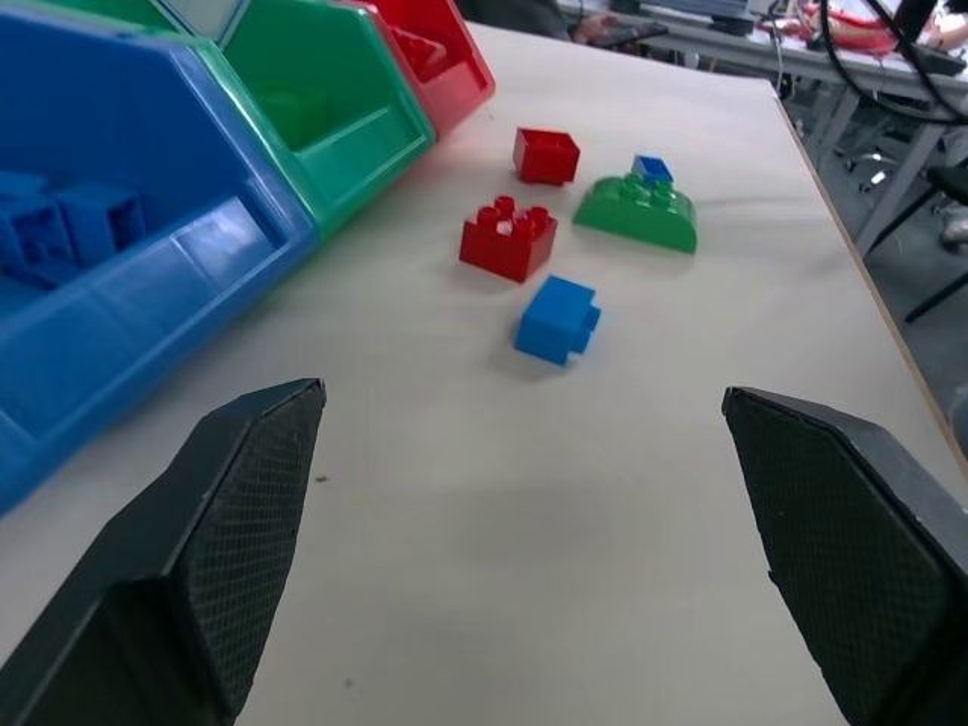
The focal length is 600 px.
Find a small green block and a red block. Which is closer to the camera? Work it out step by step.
Small green block: at (623, 204), depth ≈ 29.1 cm
Red block: at (546, 155), depth ≈ 32.6 cm
Comparison: 29.1 < 32.6
Closer to the camera: small green block
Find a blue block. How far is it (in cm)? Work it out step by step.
Pixel: (560, 321)
Edges: (526, 309), (591, 333)
Span in pixels = √((591 − 526)² + (333 − 309)²) = 69 px
Physical span ≈ 2.4 cm
Distance from the camera = focal length × physical span ÷ span in pixels = 600 × 2.4 ÷ 69 = 20.9 cm
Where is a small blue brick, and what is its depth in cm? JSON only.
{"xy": [102, 215], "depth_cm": 17.3}
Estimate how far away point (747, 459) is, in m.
0.10
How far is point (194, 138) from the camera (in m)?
0.17
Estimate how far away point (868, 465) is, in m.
0.07
